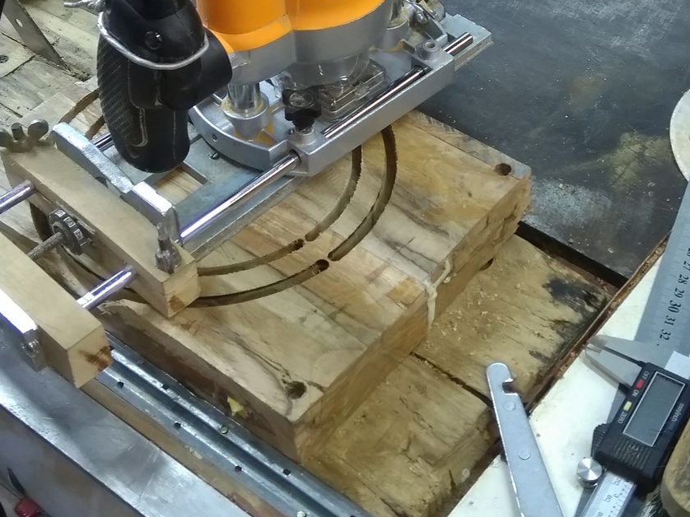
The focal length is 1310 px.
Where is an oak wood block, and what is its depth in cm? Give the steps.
Location: (340, 303)
Edge pixels: (195, 387), (509, 165)
Size in the image = √((509 - 195)² + (387 - 165)²) = 385 px
True size ≈ 21.1 cm
Depth = focal length · true size / size in the image = 1310 · 21.1 / 385 = 71.8 cm
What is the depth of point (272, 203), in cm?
75.5
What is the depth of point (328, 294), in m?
0.722
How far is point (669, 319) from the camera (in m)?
0.749
